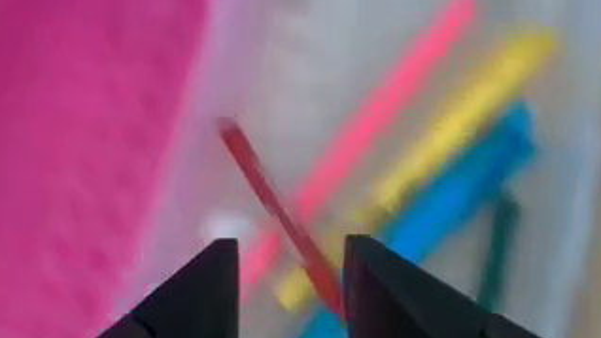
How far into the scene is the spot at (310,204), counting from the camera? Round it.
approx. 23 cm

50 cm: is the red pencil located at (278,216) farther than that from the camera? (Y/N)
N

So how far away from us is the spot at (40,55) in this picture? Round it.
approx. 26 cm

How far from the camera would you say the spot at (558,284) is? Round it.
approx. 22 cm

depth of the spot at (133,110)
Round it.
approx. 25 cm

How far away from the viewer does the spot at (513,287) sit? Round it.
approx. 23 cm

